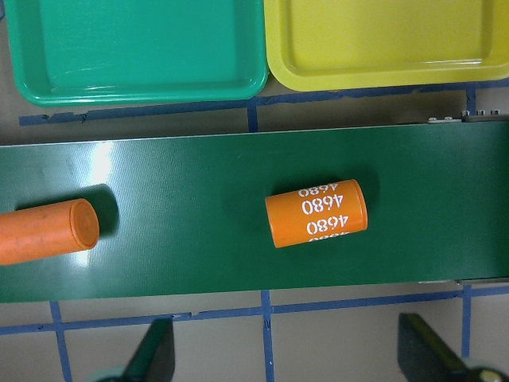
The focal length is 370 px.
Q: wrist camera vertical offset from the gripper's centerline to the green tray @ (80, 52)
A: 18.1 cm up.
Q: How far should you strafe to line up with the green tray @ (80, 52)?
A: 19.5 cm to the left.
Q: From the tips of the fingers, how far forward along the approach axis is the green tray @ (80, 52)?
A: 23.8 cm.
